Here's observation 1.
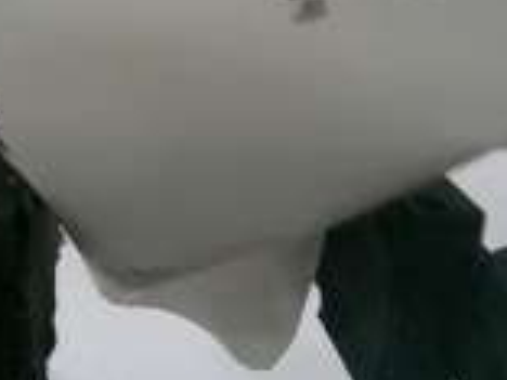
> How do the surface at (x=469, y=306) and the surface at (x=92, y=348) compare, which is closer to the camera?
the surface at (x=469, y=306)
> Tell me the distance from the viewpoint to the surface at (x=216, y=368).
about 17.5 cm
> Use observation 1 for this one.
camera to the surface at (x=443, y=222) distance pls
about 7.6 cm
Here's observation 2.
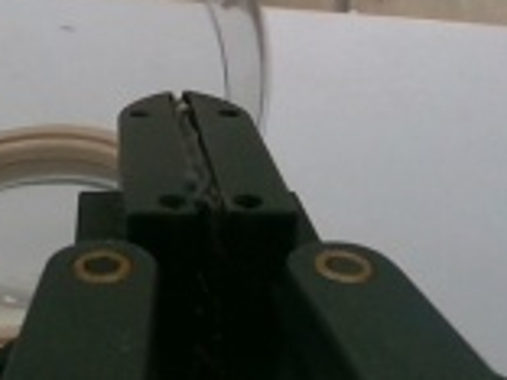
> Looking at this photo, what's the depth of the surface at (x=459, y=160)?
about 34.3 cm
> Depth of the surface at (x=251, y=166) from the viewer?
about 9.2 cm
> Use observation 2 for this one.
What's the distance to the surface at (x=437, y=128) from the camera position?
about 36.4 cm
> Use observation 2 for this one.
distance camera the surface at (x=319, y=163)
about 33.6 cm
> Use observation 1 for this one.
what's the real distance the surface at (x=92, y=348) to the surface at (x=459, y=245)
about 12.0 cm
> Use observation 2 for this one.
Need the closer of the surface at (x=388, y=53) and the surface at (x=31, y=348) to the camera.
the surface at (x=31, y=348)
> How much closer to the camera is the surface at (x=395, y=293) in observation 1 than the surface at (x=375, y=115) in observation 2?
29.2 cm
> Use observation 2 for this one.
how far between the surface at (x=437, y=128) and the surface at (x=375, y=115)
about 2.9 cm
